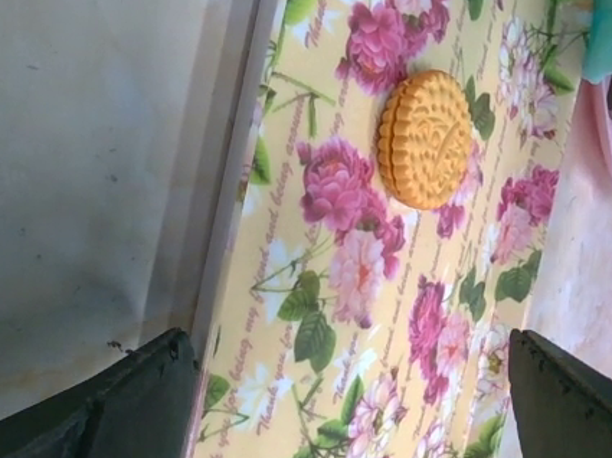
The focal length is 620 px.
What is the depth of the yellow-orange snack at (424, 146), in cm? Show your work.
Actual size ≈ 4.6 cm
Opposite edges: (424, 72), (424, 209)
Size in pixels = 209 - 72 = 137 px
Distance = focal length * actual size / size in pixels = 620 * 4.6 / 137 = 20.8 cm
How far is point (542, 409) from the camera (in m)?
0.121
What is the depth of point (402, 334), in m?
0.247
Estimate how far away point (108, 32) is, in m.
0.133
